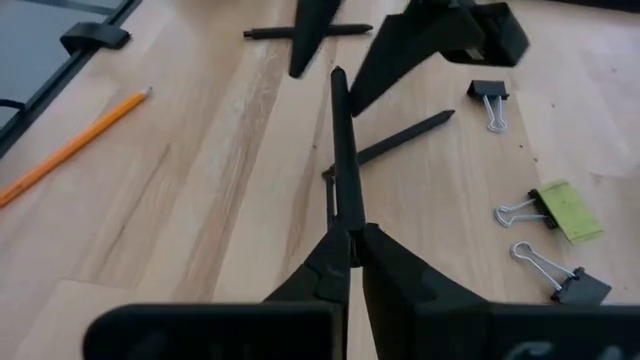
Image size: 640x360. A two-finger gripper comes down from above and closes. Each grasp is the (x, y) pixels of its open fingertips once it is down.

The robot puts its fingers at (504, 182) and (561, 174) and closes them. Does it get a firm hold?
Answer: No

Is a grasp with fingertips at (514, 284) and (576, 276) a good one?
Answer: No

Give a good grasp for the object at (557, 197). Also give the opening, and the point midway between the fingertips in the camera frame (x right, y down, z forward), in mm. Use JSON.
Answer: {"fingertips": [[530, 176], [585, 265]], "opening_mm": 75, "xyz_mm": [176, 27, 242]}

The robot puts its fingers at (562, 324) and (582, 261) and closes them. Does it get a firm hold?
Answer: Yes

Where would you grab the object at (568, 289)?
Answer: [[518, 264], [636, 319]]

